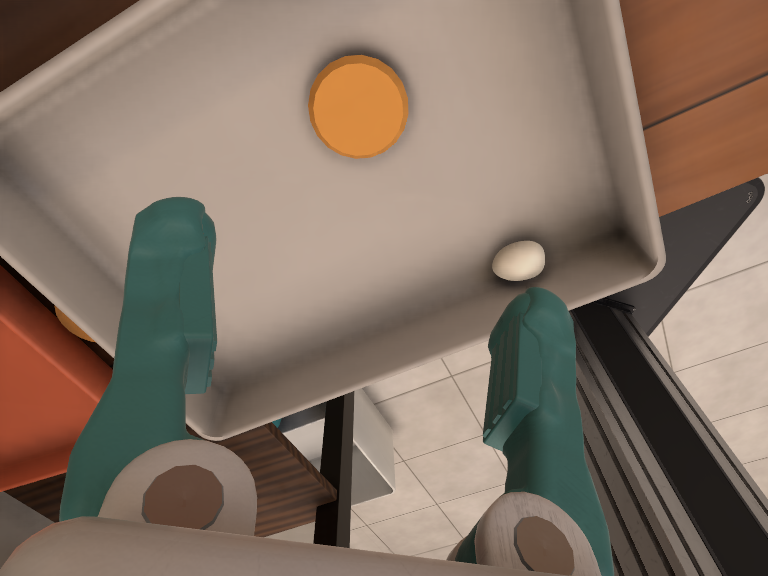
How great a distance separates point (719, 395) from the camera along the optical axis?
1.53m

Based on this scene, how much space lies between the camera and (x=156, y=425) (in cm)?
6.8

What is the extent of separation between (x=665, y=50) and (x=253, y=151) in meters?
0.21

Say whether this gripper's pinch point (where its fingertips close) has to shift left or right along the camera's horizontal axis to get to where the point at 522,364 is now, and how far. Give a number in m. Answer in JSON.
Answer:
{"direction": "right", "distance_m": 0.034}

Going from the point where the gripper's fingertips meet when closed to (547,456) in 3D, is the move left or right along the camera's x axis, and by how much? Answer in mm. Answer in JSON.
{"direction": "right", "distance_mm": 34}

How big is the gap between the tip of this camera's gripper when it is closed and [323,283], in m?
0.19

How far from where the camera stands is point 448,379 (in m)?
1.46

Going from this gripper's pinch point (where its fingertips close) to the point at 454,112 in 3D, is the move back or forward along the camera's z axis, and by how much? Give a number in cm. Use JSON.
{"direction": "forward", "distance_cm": 12.5}

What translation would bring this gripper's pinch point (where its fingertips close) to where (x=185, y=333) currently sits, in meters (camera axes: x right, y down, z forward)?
(-0.029, 0.010, -0.042)

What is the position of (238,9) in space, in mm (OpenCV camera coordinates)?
(-66, -127, 220)

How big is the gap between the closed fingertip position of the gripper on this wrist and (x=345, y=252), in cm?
17.3

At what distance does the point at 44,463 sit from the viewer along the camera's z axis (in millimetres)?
381

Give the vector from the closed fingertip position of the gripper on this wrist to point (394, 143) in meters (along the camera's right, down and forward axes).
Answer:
(0.010, -0.072, 0.127)

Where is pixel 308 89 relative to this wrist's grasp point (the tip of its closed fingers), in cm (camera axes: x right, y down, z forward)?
(-3.3, -9.6, 11.7)

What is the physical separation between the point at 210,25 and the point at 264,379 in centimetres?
22.2

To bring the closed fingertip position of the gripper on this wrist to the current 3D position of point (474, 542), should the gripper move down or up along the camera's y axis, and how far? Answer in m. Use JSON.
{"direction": "down", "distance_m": 0.041}

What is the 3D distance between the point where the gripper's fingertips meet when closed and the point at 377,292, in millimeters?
188

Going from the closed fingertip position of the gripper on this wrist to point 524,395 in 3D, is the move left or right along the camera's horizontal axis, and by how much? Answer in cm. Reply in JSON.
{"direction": "right", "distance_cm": 3.2}

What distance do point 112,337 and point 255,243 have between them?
9.7cm

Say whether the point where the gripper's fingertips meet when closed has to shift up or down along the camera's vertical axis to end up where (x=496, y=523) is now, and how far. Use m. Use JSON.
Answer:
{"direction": "down", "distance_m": 0.037}
